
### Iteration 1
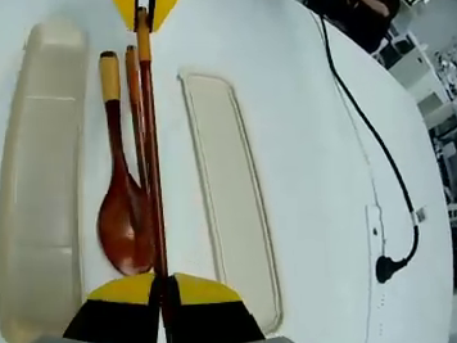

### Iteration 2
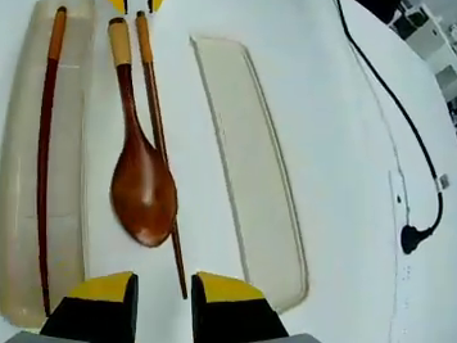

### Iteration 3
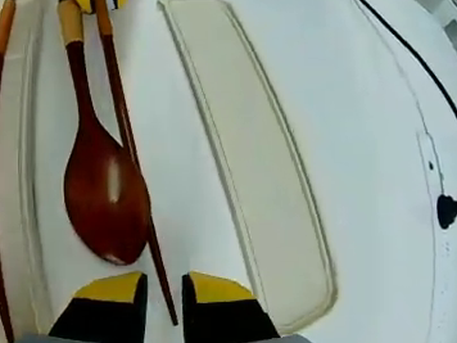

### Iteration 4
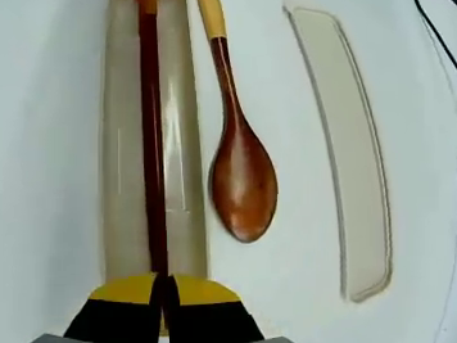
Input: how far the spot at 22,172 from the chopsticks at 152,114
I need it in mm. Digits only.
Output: 84
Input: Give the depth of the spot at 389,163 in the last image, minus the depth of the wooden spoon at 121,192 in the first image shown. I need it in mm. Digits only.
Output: 37
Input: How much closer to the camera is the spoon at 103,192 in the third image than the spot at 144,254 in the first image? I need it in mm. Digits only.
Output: 50
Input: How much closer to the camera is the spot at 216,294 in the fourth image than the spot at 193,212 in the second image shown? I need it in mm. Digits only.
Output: 87
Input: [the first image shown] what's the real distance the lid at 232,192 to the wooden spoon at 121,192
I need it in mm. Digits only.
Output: 93
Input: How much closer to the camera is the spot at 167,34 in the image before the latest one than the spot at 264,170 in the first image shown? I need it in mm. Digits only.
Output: 89
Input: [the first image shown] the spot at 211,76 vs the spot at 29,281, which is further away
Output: spot at 211,76
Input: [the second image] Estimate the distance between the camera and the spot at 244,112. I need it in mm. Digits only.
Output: 220
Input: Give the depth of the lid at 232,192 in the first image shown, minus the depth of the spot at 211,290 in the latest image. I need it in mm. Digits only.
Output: 133
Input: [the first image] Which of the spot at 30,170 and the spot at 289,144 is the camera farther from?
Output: spot at 289,144
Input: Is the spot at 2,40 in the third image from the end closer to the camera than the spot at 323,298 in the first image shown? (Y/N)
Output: Y
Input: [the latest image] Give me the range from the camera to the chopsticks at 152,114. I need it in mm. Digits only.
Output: 144
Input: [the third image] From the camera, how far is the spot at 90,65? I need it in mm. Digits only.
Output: 135
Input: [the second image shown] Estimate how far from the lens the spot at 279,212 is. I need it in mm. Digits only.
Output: 206
